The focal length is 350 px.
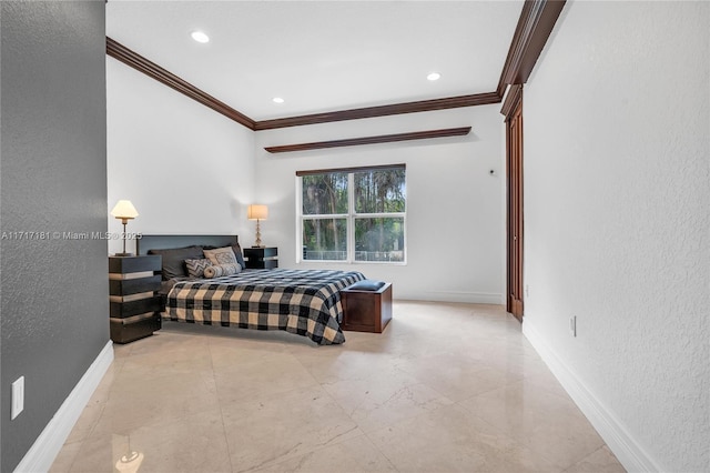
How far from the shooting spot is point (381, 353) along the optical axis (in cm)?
279

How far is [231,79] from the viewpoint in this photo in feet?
13.8

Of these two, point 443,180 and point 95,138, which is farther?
point 443,180

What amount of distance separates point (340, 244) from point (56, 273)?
13.4ft

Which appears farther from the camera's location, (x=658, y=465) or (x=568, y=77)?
(x=568, y=77)

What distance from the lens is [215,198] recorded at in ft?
16.3

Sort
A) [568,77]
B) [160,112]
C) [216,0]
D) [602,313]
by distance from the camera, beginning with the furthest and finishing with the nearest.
1. [160,112]
2. [216,0]
3. [568,77]
4. [602,313]

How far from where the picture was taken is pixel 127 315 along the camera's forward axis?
3.04m

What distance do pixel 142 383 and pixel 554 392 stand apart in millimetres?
2552

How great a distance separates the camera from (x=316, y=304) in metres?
3.04

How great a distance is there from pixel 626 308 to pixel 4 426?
2.39 m

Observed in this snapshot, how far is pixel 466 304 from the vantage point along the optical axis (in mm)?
4723

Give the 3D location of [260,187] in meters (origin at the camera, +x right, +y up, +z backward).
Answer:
(-1.58, 0.82, -5.88)

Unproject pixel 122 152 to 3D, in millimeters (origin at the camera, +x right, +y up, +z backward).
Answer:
(-2372, 855, -3596)

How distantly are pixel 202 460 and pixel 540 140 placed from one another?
310cm

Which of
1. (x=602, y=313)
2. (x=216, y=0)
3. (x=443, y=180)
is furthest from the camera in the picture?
(x=443, y=180)

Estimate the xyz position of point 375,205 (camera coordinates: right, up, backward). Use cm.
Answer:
(31, 46, -537)

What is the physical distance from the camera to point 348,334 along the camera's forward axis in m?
3.33

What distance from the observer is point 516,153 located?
13.2 ft

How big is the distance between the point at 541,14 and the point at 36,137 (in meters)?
3.05

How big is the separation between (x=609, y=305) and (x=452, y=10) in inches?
102

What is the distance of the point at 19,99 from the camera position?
4.54 ft

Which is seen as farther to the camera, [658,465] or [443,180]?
[443,180]
